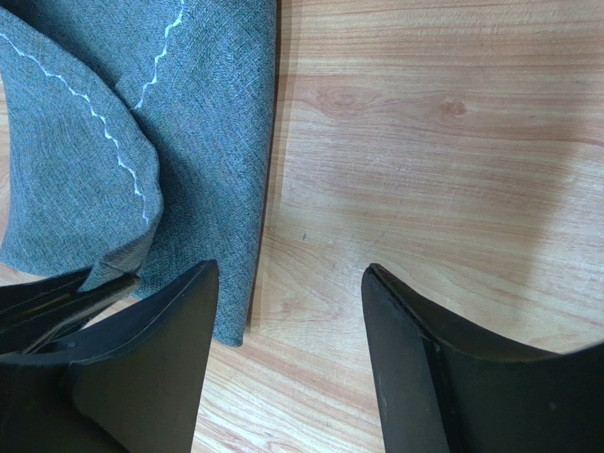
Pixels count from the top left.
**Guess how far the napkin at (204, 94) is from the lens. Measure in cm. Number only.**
20.2

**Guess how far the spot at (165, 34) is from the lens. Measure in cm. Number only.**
21.3

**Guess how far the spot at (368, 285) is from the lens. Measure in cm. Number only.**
13.4

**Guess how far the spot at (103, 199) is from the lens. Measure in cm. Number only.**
24.7

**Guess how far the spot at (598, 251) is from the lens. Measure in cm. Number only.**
14.1

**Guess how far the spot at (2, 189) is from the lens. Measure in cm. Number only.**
33.6

